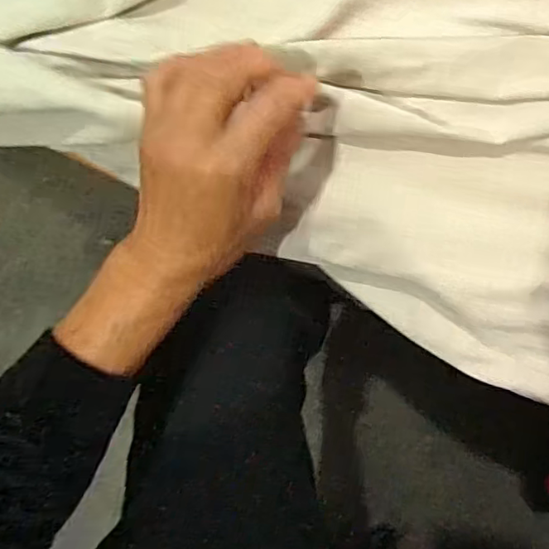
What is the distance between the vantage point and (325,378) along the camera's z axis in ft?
2.966

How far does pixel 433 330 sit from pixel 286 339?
19.56 inches

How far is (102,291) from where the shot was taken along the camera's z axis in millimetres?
351

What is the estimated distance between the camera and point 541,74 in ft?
1.075

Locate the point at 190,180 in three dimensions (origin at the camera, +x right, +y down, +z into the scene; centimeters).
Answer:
(-3.8, -5.0, 30.5)

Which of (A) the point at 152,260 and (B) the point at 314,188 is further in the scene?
(B) the point at 314,188

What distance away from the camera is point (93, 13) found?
414 mm

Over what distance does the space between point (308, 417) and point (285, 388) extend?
55 mm

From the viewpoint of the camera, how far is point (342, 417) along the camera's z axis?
2.945ft

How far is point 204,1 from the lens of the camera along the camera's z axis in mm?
404

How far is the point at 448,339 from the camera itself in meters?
0.410

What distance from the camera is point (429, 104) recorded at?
0.348 meters

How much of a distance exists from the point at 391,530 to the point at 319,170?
0.648 m

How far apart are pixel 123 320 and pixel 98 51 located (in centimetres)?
19.3

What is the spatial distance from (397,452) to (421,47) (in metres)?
0.676

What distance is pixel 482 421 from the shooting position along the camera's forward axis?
0.832 m

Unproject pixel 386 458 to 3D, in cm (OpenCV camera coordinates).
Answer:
(17.9, 27.1, 87.6)

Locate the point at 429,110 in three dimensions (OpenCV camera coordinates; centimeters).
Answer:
(10.3, -10.8, 34.9)

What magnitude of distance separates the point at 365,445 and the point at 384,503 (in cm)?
8.2
